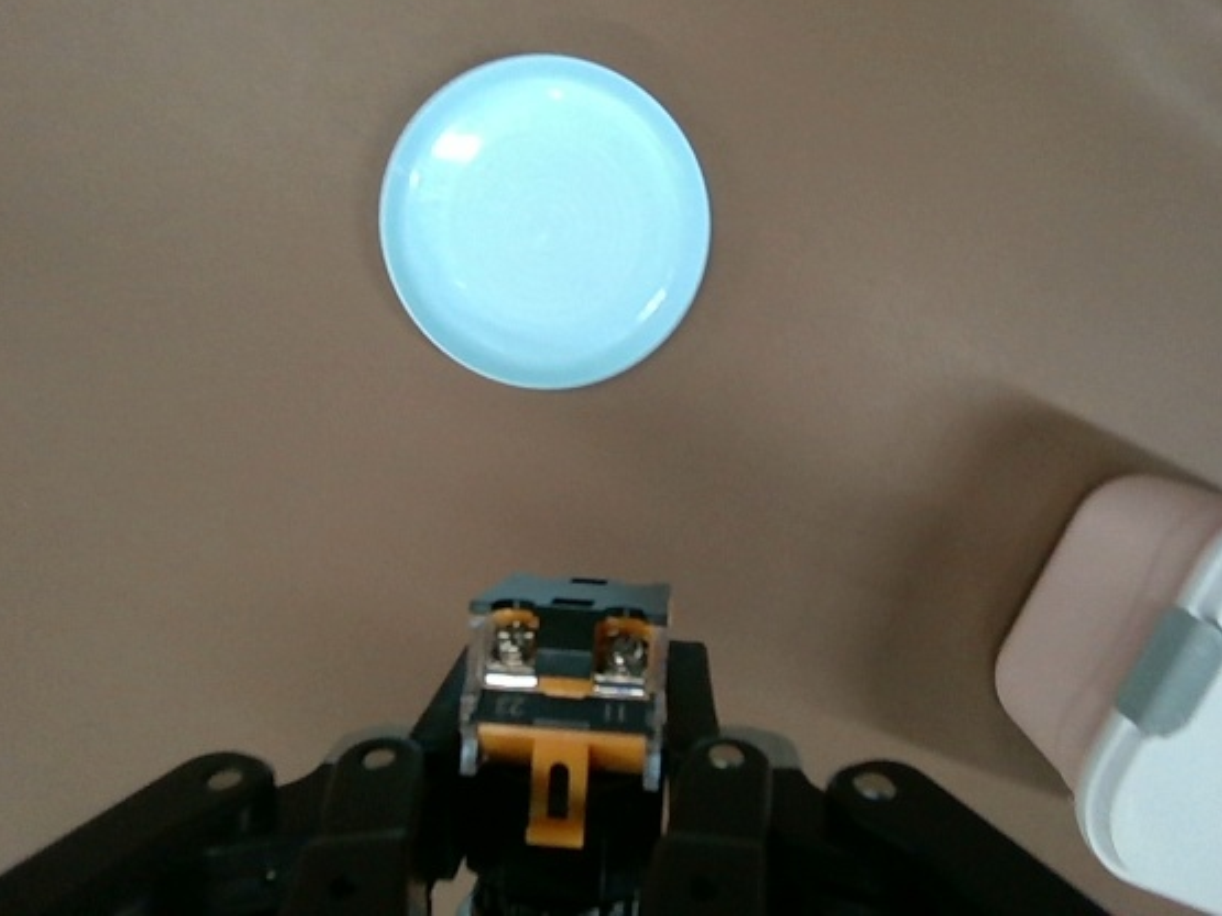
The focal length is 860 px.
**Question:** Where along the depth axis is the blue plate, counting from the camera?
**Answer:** Its depth is about 491 millimetres.

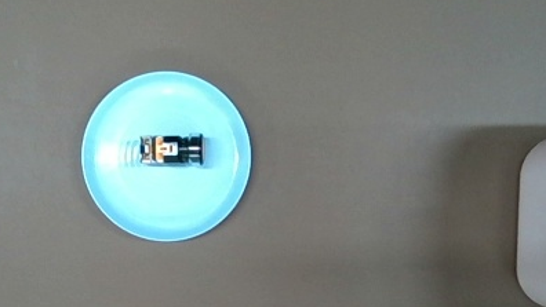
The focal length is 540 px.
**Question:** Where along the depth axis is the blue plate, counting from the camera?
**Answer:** Its depth is about 602 millimetres.

